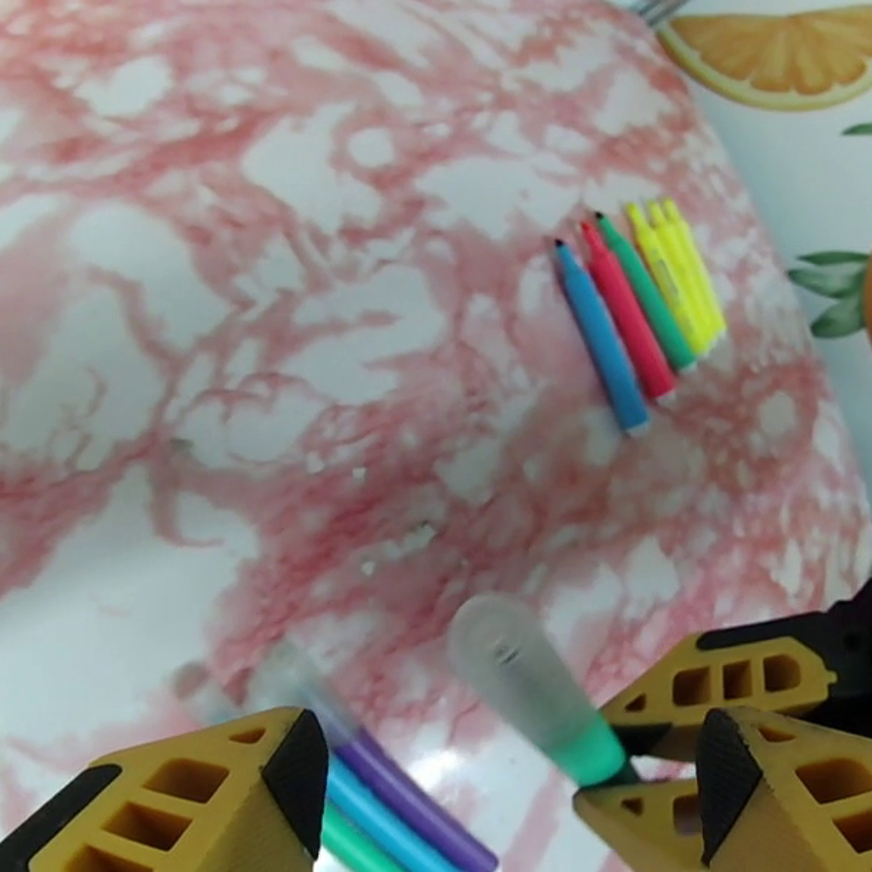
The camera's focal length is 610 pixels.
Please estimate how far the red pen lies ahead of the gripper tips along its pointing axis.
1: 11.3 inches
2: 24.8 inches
1
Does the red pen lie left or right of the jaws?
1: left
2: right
2
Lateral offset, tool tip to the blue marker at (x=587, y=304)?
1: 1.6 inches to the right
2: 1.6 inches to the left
1
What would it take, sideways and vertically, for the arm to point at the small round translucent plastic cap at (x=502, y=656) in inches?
0.2 inches to the left and 0.6 inches up
